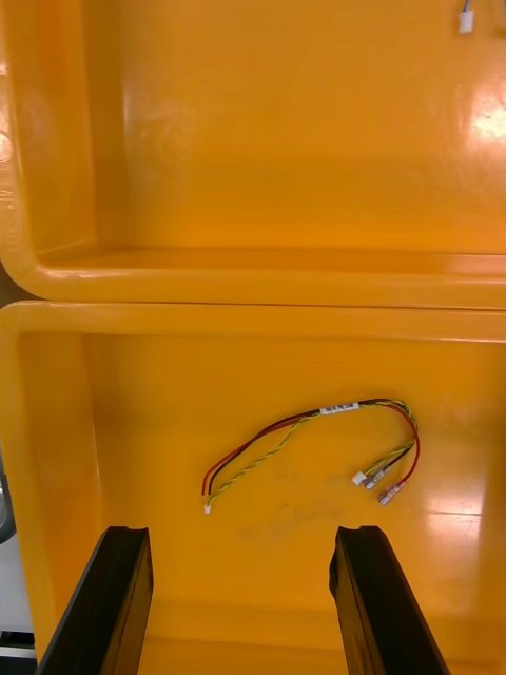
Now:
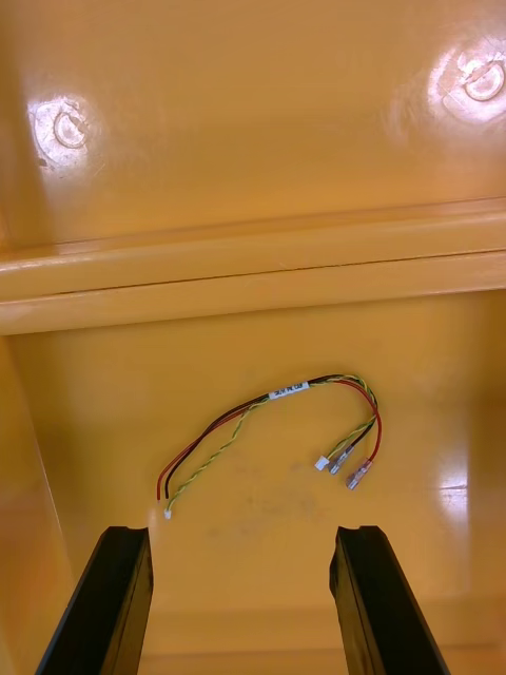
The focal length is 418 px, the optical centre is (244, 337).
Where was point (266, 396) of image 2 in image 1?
[317, 410]
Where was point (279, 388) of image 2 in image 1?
[331, 405]
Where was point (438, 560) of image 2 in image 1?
[450, 579]
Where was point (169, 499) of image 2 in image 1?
[210, 495]
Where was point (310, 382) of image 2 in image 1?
[360, 403]
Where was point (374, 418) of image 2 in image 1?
[413, 442]
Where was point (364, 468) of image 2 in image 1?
[397, 487]
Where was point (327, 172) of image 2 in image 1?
[406, 216]
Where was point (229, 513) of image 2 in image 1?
[264, 514]
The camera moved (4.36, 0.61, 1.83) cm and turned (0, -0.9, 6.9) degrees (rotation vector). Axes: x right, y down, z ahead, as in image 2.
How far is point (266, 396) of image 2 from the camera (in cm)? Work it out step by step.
Same point in image 1: (317, 410)
Lens distortion: small
With the camera's turn undone = (317, 410) rotated by (0, 0.9, -6.9) degrees = (332, 400)
Disparity in x = 332 − 266 = 66 px
Pixels from centre = 332 − 244 = 88 px
Depth = (focal length × move right − pixels from centre × move ahead) / disparity = (418 × 4.36 − 88 × 1.83) / 66 = (1822.48 − 161.04) / 66 = 1661.44 / 66 = 25.2 cm
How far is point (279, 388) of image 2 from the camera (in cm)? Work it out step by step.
Same point in image 1: (331, 405)
Lens distortion: small
With the camera's turn undone = (331, 405) rotated by (0, 0.9, -6.9) degrees = (345, 394)
Disparity in x = 345 − 279 = 66 px
Pixels from centre = 345 − 244 = 101 px
Depth = (focal length × move right − pixels from centre × move ahead) / disparity = (418 × 4.36 − 101 × 1.83) / 66 = (1822.48 − 184.83) / 66 = 1637.65 / 66 = 24.8 cm
